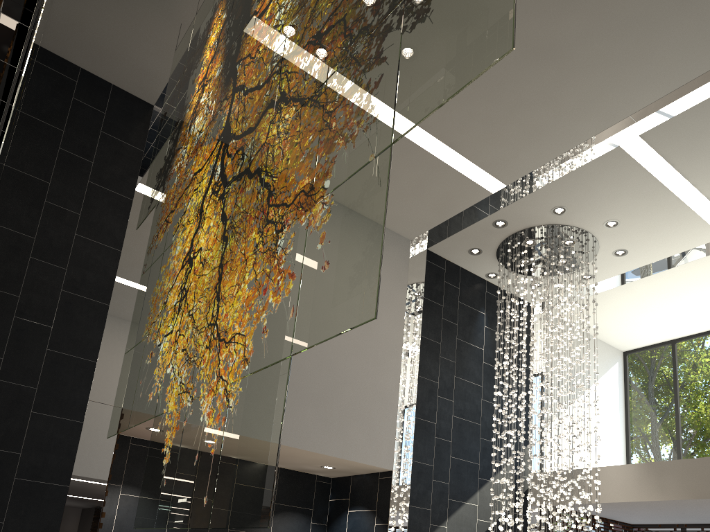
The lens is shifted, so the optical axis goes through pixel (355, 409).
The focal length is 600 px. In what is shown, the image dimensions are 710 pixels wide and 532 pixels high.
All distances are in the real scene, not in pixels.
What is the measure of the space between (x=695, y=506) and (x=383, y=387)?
14.1 feet

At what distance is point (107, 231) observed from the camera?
558cm

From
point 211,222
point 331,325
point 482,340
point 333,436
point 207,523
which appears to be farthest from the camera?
point 482,340

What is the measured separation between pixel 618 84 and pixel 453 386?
154 inches

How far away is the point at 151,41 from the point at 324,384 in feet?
12.0

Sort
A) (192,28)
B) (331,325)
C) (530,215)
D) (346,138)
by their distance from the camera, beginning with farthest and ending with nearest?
1. (530,215)
2. (192,28)
3. (346,138)
4. (331,325)

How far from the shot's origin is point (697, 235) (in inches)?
289

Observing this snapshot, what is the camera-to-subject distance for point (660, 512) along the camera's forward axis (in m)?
8.41

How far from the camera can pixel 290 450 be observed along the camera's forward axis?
660 cm

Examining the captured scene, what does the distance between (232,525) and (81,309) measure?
407cm

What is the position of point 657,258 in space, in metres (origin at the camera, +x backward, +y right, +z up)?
(-7.90, 4.00, 1.99)

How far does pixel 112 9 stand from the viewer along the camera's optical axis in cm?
504

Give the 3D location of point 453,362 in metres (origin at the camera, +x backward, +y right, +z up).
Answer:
(-8.16, 1.35, 0.64)

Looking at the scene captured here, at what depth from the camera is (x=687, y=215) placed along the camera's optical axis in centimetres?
696

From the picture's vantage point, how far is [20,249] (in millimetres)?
5108

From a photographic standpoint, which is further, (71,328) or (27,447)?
(71,328)

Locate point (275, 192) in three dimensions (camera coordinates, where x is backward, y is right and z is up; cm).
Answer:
(-244, -32, 89)

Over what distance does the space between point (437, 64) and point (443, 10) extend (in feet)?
0.60

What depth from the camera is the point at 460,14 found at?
1652mm

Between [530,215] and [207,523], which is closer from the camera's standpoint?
[207,523]

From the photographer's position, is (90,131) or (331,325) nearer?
(331,325)

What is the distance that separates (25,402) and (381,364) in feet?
12.9

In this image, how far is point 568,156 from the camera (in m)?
6.21
